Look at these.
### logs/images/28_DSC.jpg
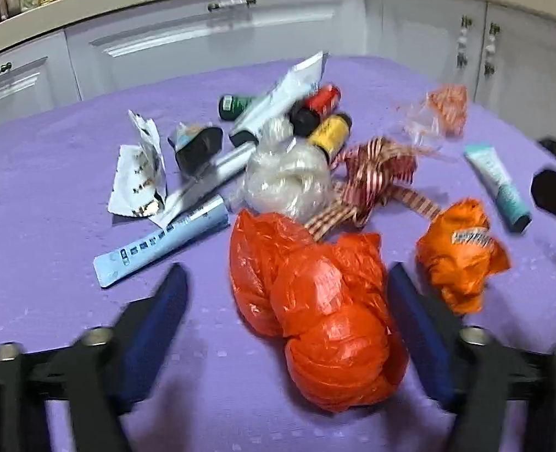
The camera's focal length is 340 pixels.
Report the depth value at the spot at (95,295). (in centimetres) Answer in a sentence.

Judging by eye, the spot at (95,295) is 16.8 cm from the camera.

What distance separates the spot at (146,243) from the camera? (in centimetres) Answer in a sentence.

The camera is separated from the spot at (146,243) by 18.4 cm.

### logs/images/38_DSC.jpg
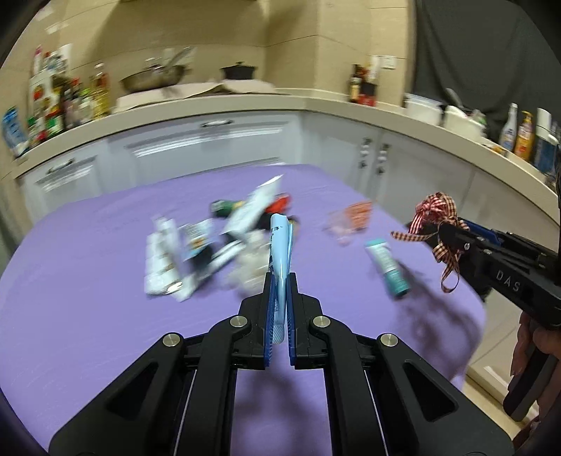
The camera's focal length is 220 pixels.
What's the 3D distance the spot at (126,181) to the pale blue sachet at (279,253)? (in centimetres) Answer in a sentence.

Between the spot at (126,181) and the pale blue sachet at (279,253), the distance is 73.6 cm.

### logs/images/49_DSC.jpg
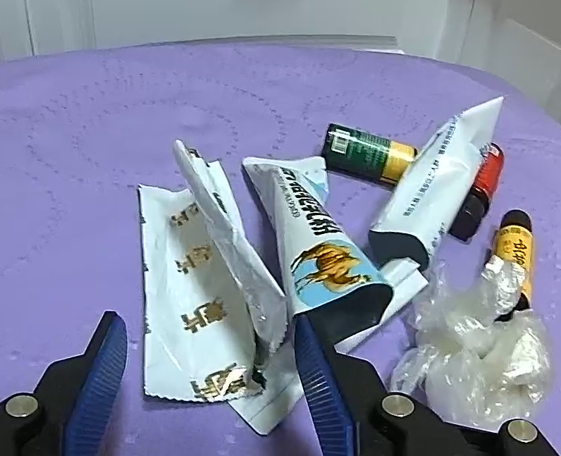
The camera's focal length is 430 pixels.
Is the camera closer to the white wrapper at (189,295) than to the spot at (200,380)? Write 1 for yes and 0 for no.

0

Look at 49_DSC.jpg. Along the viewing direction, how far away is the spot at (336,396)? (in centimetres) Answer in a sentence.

Measured from the camera, the spot at (336,396) is 9.0 cm away.

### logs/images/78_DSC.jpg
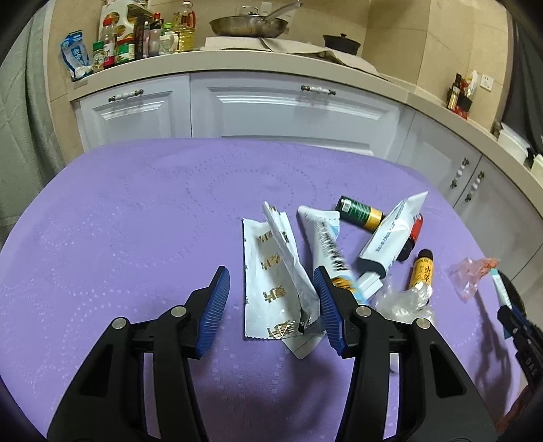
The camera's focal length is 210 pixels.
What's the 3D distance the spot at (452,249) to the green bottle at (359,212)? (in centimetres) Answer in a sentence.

The actual distance between the spot at (452,249) and the green bottle at (359,212) is close to 16.5 cm.

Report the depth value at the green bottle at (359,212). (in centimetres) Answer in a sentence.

In camera coordinates, the green bottle at (359,212) has a depth of 21.4 cm.

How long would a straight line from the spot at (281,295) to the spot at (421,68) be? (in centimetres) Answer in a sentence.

Taking depth into account, the spot at (281,295) and the spot at (421,68) are 108.9 cm apart.

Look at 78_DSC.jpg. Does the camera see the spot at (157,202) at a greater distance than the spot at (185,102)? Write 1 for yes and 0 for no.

0

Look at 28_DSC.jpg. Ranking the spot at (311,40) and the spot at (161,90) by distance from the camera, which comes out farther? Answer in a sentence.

Depth comparison of the spot at (311,40) and the spot at (161,90): the farther is the spot at (311,40).

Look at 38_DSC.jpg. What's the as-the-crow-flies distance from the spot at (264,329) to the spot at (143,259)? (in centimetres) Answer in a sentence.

The real-world distance between the spot at (264,329) and the spot at (143,259) is approximately 22.9 cm.

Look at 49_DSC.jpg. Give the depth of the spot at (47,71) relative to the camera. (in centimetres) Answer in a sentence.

Judging by eye, the spot at (47,71) is 30.7 cm from the camera.

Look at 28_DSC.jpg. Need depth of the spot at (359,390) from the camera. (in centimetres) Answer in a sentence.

Measured from the camera, the spot at (359,390) is 9.8 cm away.

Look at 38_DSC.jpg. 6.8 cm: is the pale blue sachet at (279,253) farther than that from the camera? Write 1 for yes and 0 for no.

1

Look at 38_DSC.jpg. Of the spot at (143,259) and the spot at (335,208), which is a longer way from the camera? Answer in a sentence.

Measured from the camera, the farther of the spot at (143,259) and the spot at (335,208) is the spot at (335,208).

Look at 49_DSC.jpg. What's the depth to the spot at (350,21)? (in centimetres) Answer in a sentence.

The estimated depth of the spot at (350,21) from the camera is 74.7 cm.

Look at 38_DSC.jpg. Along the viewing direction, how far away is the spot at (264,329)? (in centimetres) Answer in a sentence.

Measured from the camera, the spot at (264,329) is 7.7 cm away.

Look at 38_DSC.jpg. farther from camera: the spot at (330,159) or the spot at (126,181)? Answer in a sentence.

Of the spot at (330,159) and the spot at (126,181), the one farther from the camera is the spot at (330,159).

